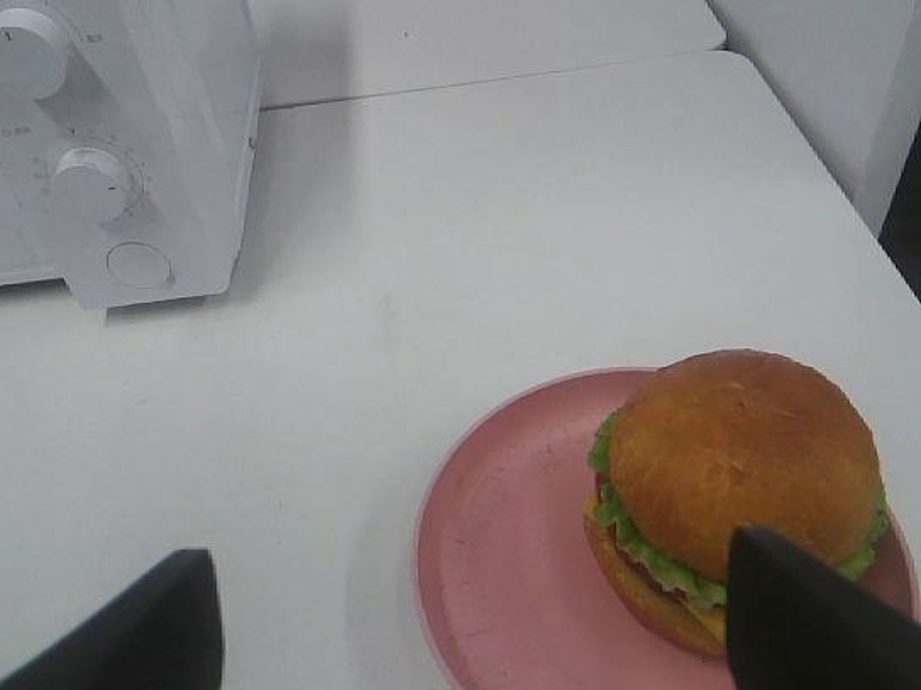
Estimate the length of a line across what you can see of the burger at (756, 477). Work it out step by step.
Real span ~ 12.3 cm
Edges: (599, 564), (862, 420)
Span in the image = sqrt((862 - 599)**2 + (564 - 420)**2) = 300 px
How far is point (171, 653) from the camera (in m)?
0.10
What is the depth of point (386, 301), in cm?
53.4
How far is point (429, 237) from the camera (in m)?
0.57
